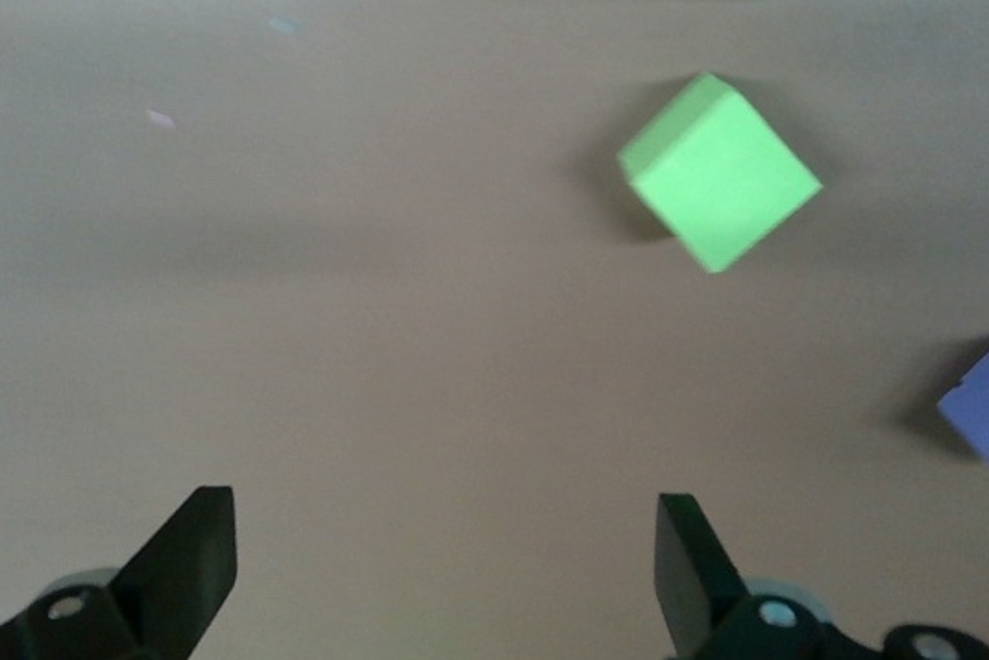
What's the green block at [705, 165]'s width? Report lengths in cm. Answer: Approximately 6.0 centimeters
